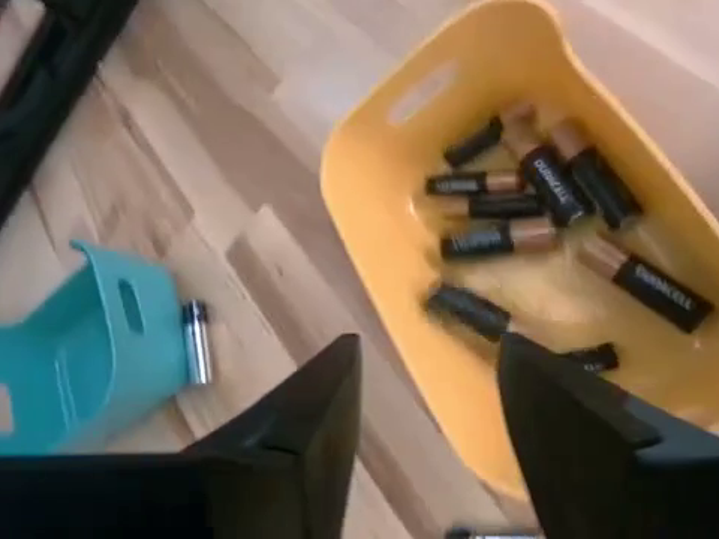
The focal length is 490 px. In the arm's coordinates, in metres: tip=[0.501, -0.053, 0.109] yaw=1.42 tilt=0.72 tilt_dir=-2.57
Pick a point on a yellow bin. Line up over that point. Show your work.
Yellow bin: pixel (715, 373)
Where the gripper would land: (547, 352)
Offset right in the picture ≈ 0.058 m
Offset up in the picture ≈ -0.006 m
Picture right, in the arm's axes = (cos(yaw), sin(yaw)) = (cos(1.42), sin(1.42)) = (0.150, 0.989)
Picture up, in the arm's axes = (-sin(yaw), cos(yaw)) = (-0.989, 0.150)
Move = offset right × picture right + offset up × picture up = 0.058 × (0.150, 0.989) + (-0.006) × (-0.989, 0.150) = (0.015, 0.056) m
Target = tip + move = (0.501, -0.053) + (0.015, 0.056) = (0.516, 0.003) m
Length of the move = √(0.015² + 0.056²) = 0.058 m
Lined up before the move (within 0.02 m)? 0.058 ≥ 0.02, so no
